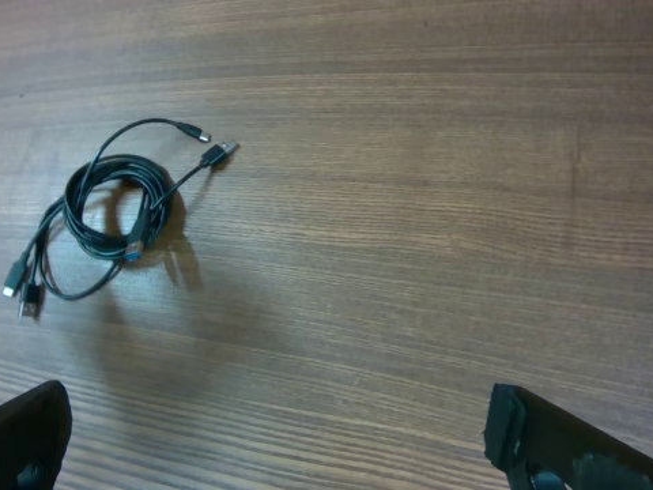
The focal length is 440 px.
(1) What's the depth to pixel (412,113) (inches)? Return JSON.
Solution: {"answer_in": 13.8}
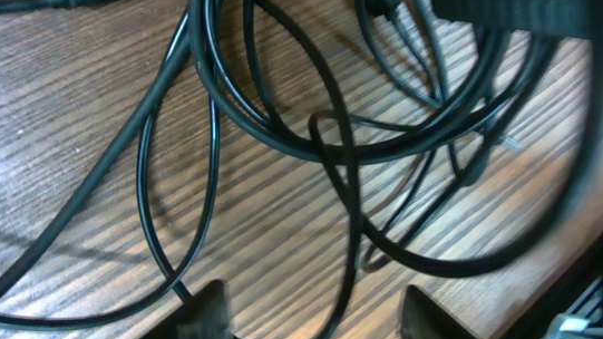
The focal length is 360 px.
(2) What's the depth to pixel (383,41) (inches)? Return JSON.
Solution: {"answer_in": 6.2}
